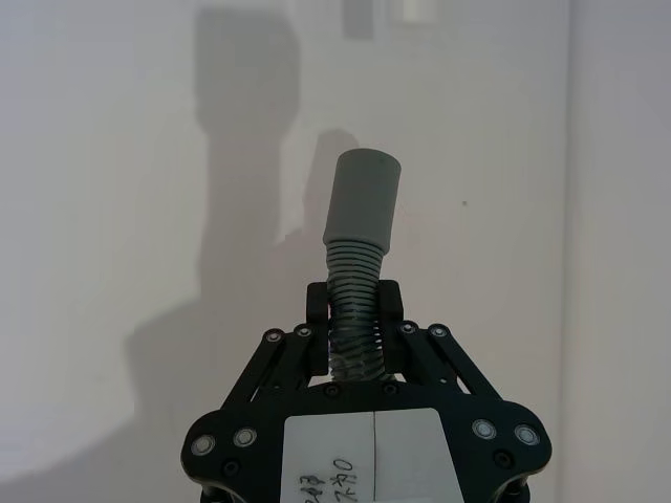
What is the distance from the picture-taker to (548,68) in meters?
0.292

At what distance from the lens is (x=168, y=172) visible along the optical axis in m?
0.177

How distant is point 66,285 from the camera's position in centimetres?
16.3

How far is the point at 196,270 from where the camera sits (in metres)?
0.186

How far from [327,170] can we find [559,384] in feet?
0.858

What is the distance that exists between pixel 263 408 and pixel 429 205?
0.172 meters

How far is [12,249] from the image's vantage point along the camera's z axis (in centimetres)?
15.3

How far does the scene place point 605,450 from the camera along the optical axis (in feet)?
1.197

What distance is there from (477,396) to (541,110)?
0.827 ft

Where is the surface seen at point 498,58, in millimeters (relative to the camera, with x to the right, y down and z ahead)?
(105, -126, 267)

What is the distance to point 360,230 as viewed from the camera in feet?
0.548

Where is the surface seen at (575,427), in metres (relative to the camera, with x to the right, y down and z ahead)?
(0.200, 0.148, 0.343)

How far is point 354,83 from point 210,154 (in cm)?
8.6

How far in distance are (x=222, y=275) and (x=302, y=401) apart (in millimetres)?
96

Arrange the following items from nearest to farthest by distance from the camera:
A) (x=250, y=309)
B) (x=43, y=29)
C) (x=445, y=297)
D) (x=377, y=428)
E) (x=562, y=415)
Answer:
1. (x=377, y=428)
2. (x=43, y=29)
3. (x=250, y=309)
4. (x=445, y=297)
5. (x=562, y=415)

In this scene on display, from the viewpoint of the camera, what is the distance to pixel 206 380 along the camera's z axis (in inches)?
7.64

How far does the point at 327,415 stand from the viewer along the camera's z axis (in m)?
0.107

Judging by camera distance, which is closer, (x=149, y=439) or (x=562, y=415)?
(x=149, y=439)

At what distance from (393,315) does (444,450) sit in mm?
64

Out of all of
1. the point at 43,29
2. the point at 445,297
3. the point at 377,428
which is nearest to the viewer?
the point at 377,428

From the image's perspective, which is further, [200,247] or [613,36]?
[613,36]

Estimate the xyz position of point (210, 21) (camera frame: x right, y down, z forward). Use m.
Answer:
(-0.056, -0.101, 0.180)

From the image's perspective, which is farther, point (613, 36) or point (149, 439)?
point (613, 36)
